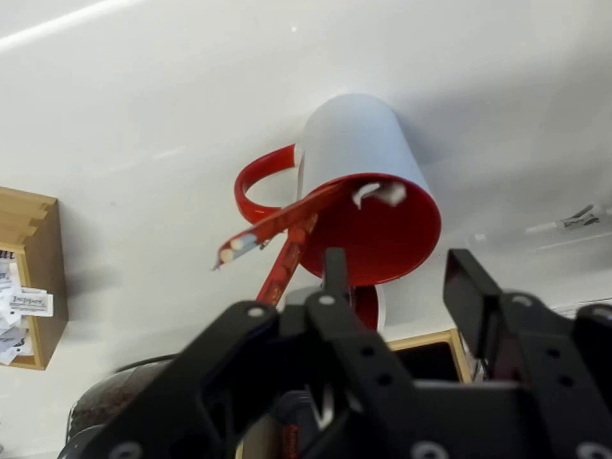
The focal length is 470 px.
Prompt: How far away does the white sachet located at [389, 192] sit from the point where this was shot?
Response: 12.0 inches

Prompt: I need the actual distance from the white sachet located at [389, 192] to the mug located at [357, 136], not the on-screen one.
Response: 1.8 inches

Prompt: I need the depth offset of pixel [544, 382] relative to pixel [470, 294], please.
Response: -2.2 inches

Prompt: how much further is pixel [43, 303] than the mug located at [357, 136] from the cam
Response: 5.0 inches

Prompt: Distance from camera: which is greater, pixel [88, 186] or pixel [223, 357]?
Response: Pixel [88, 186]

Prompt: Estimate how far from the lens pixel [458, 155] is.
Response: 14.4 inches

